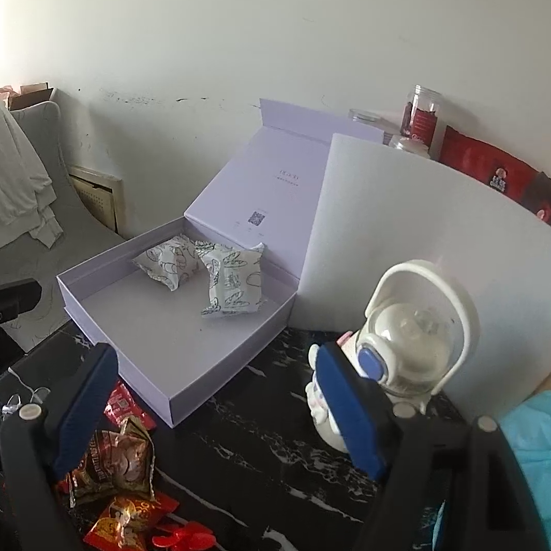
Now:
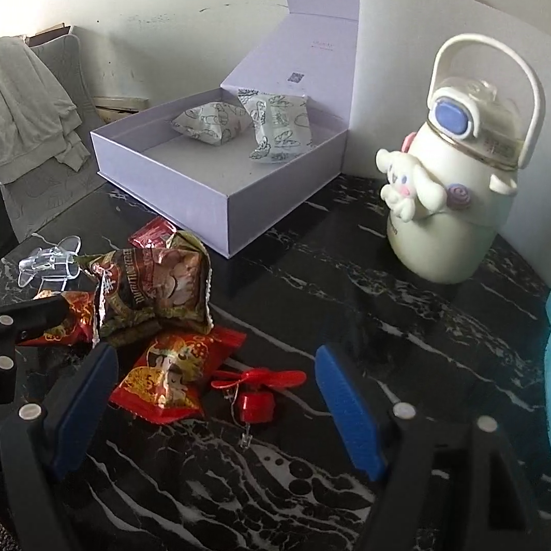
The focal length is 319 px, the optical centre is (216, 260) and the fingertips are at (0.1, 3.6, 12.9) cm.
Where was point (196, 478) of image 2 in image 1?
out of view
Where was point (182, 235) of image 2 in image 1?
[133, 422]
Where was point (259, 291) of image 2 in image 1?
[194, 459]
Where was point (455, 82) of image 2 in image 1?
[388, 312]
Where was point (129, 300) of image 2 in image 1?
[94, 477]
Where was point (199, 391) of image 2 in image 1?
[145, 535]
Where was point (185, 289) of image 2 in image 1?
[135, 470]
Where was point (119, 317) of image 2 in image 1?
[88, 486]
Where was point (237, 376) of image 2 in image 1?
[171, 533]
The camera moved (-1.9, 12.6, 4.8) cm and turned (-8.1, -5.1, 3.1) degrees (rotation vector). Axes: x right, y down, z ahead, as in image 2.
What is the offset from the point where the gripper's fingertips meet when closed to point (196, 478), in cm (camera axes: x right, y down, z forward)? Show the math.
Same point in image 1: out of view, so can't triangulate
Depth ≈ 14.3 cm
Right of the camera ≈ -1.0 cm
Down from the camera ≈ 11.8 cm
Offset = (right, down, depth) - fingertips = (-1.0, 11.8, 14.3) - (0.1, 3.6, 12.9) = (-1.1, 8.2, 1.4) cm
Between the fingers? no
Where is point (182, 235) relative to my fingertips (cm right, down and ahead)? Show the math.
Same point in image 1: (133, 422)
Lens distortion: too large to triangulate
Depth ≈ 22.3 cm
Right of the camera = (x - centre x) * depth / focal length = (182 - 216) * 22.3 / 319 = -2.4 cm
Down from the camera = (y - centre y) * depth / focal length = (235 - 260) * 22.3 / 319 = -1.7 cm
Offset = (right, down, depth) - fingertips = (-2.4, -1.7, 22.3) - (0.1, 3.6, 12.9) = (-2.5, -5.3, 9.4) cm
Between the fingers? no
